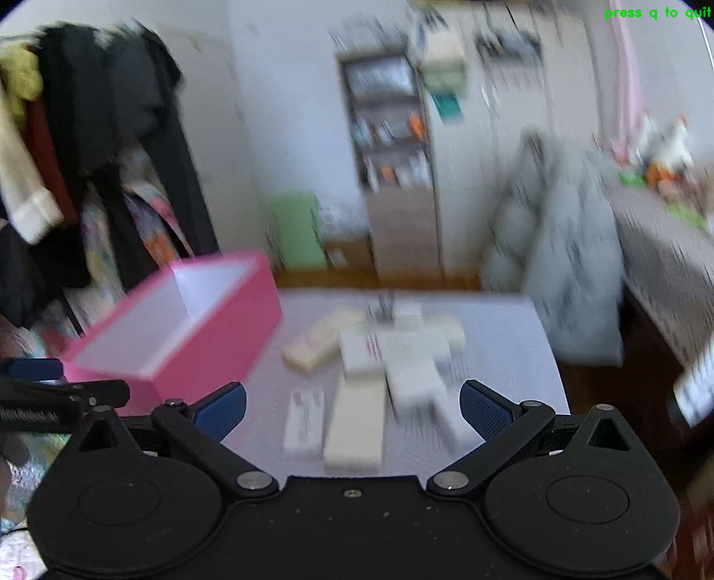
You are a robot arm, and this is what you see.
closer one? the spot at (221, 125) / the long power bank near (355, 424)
long power bank near (355, 424)
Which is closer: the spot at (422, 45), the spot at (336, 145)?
spot at (422, 45)
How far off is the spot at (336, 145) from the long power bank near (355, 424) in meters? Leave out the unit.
2.30
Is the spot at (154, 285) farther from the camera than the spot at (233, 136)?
No
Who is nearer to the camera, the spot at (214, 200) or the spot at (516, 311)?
spot at (516, 311)
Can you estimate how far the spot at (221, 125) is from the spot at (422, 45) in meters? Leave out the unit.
1.42
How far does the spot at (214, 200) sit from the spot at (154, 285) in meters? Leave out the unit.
1.68
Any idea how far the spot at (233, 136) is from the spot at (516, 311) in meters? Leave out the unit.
2.34
